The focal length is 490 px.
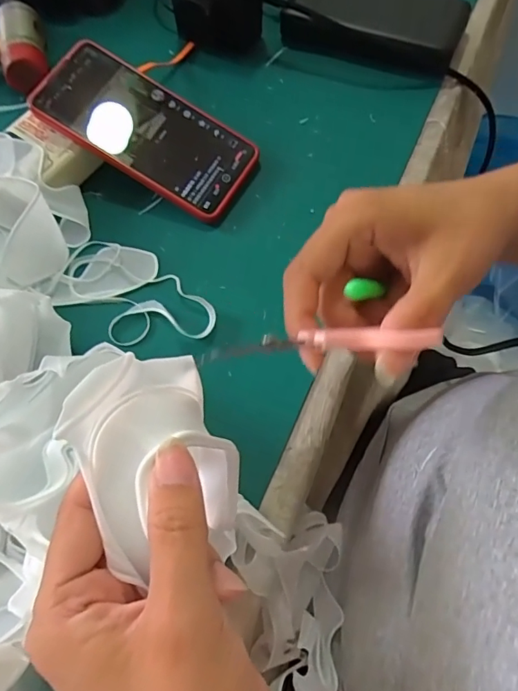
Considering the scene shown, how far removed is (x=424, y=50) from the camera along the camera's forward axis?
408mm

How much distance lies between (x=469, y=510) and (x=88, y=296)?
285 mm

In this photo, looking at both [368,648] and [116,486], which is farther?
[368,648]

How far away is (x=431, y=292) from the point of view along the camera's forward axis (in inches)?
8.13

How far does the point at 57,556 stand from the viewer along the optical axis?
0.561 ft

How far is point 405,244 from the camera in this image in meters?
0.22

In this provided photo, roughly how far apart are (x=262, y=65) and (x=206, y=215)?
0.589ft

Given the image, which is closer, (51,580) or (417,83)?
(51,580)

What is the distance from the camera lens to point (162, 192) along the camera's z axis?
1.215 ft

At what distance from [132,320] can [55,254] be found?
0.274 ft

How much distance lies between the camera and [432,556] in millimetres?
234

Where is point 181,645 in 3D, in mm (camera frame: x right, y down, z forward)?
(-24, 91, 147)

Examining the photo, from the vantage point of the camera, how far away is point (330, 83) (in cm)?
42.5

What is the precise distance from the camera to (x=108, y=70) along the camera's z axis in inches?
15.06

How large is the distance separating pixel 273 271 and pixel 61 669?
272mm

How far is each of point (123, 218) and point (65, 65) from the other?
0.12 m

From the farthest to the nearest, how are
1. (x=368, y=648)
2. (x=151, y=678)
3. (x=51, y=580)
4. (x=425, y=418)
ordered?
(x=425, y=418) > (x=368, y=648) > (x=51, y=580) > (x=151, y=678)

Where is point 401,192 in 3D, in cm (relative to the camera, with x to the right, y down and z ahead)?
(6.8, -7.3, 23.2)

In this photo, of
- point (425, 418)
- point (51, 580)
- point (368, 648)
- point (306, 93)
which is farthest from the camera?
point (306, 93)

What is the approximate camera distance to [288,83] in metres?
0.43

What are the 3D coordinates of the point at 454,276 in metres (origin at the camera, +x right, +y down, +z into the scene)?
(0.086, -0.030, 0.213)

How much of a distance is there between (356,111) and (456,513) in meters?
0.33

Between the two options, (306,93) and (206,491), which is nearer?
(206,491)
